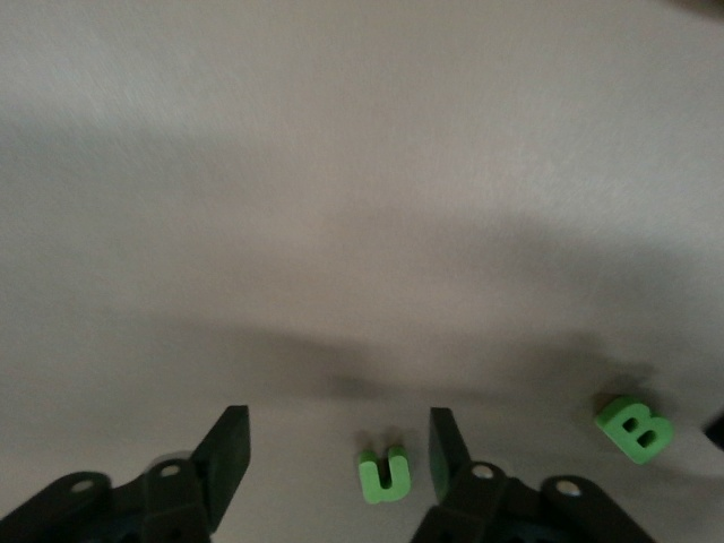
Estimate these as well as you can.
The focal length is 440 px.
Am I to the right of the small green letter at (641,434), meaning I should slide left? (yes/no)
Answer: No.
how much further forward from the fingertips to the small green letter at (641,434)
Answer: That'd be 0.04 metres.
